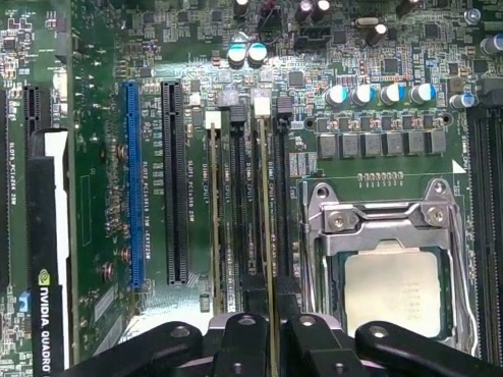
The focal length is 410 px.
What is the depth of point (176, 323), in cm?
10.9
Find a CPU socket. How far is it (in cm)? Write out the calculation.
Pixel: (392, 274)
Endpoints: (303, 270), (465, 265)
Apparent size = √((465 − 303)² + (270 − 265)²) = 162 px
Real size ≈ 7.6 cm
Depth = focal length × real size / apparent size = 410 × 7.6 / 162 = 19.2 cm
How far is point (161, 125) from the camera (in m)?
0.188
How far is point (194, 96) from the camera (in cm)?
18.7
